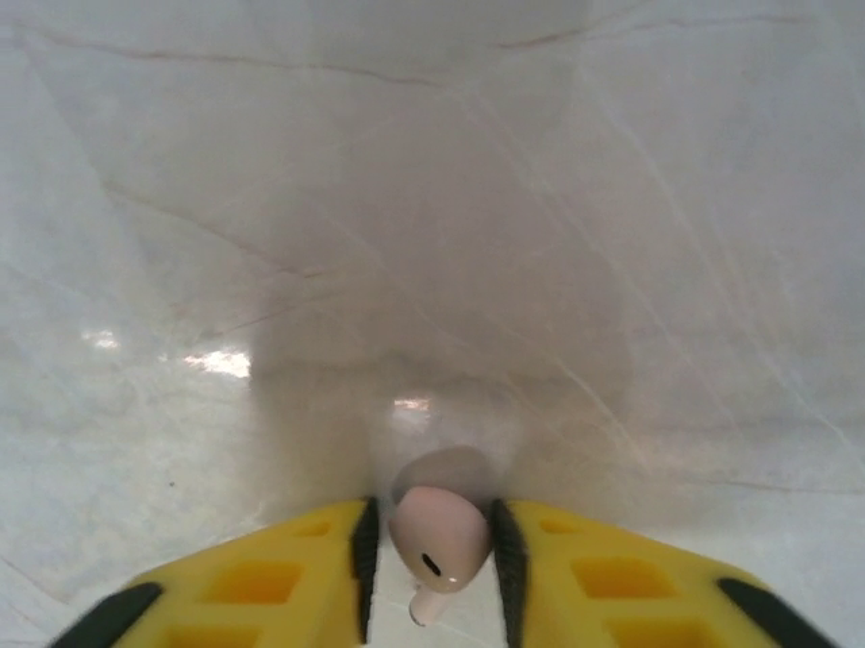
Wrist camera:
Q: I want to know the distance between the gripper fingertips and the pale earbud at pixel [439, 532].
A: 0.9cm
